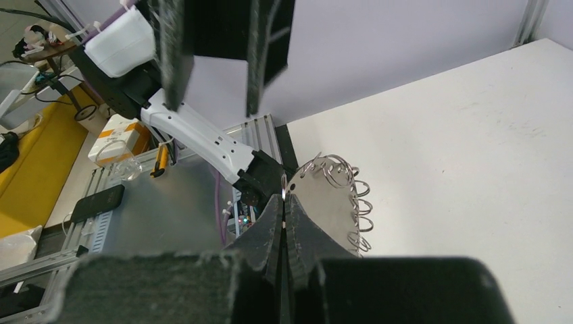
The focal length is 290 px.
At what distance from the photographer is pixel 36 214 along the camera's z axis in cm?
196.2

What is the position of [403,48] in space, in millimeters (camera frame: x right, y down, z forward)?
(299, -299, 744)

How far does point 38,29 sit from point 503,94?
9.218 feet

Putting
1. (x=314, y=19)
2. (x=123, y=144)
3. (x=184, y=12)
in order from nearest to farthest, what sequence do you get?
(x=184, y=12)
(x=314, y=19)
(x=123, y=144)

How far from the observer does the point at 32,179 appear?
199.9cm

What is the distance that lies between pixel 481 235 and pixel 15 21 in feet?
11.412

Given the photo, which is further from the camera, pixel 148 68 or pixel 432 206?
pixel 432 206

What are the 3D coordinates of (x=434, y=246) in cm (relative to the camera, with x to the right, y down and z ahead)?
(24.7, 13.8, 48.5)

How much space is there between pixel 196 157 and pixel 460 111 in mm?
663

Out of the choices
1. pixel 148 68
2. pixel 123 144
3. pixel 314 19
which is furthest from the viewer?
pixel 123 144

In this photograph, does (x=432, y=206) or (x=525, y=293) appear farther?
(x=432, y=206)

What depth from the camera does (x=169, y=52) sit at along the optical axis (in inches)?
5.11

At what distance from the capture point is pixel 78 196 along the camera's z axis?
210.5cm

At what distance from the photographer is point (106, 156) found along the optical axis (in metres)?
1.199

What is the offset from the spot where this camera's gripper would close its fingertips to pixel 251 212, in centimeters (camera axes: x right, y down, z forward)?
(-7.6, 8.6, 47.7)

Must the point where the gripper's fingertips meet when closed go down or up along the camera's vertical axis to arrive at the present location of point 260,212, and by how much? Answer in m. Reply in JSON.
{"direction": "down", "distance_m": 0.078}

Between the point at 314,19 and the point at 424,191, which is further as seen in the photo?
the point at 314,19

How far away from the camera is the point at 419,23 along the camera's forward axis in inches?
27.68

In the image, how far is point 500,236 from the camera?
46.8cm

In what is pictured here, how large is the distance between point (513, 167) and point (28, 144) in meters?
2.751

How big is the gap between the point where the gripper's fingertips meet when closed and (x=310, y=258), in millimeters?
77

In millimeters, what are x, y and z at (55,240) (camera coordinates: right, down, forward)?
(-1509, 495, 1876)

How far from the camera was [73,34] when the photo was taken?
0.565 meters

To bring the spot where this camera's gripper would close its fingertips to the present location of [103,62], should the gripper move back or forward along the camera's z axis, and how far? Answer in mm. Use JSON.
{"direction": "forward", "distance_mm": 252}

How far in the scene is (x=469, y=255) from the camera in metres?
0.462

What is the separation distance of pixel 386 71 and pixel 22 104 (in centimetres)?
82.5

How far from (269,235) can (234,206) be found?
0.573 m
